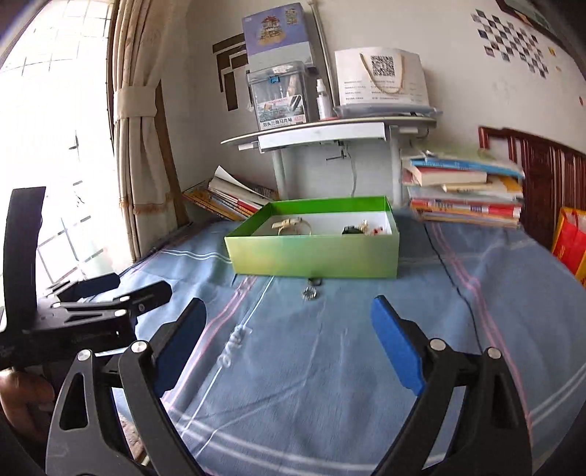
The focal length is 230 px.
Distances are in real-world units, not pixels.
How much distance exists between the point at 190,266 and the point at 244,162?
444mm

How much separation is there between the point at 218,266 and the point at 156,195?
1.009 feet

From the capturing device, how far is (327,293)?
0.310 m

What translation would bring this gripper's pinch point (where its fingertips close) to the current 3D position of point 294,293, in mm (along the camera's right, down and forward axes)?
(6, 44, 195)

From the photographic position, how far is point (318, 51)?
499 millimetres

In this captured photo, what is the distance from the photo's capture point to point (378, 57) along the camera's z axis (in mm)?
390

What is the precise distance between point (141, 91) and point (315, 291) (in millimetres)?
631

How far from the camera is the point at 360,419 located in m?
0.138

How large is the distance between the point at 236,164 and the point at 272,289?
0.561m

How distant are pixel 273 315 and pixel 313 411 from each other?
0.483 feet

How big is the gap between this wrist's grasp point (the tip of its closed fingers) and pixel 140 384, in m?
0.095

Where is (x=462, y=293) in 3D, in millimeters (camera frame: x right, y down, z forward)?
(238, 75, 236)

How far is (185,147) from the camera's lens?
0.670 metres

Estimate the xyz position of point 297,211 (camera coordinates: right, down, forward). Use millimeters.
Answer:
(19, -63, 527)

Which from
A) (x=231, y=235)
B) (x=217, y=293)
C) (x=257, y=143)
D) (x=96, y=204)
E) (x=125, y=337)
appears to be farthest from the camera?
(x=96, y=204)

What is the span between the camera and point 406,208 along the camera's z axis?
54.1 cm

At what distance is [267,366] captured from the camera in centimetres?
21.0

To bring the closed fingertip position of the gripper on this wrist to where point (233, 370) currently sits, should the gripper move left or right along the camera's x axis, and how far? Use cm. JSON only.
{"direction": "left", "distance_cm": 6.1}

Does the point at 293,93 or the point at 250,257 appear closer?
the point at 250,257

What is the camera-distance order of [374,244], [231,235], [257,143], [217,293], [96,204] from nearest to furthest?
[374,244] → [217,293] → [231,235] → [257,143] → [96,204]

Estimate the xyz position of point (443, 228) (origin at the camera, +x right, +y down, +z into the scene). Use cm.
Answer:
(33.0, -2.0, 40.2)

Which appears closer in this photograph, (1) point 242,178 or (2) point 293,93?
(2) point 293,93

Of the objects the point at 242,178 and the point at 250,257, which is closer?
the point at 250,257

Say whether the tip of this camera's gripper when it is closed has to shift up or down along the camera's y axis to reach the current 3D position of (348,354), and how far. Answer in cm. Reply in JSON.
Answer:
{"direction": "down", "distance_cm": 8.6}

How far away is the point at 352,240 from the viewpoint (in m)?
0.300

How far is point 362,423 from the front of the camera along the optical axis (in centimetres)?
13.4

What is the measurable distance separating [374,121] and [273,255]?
29.6 cm
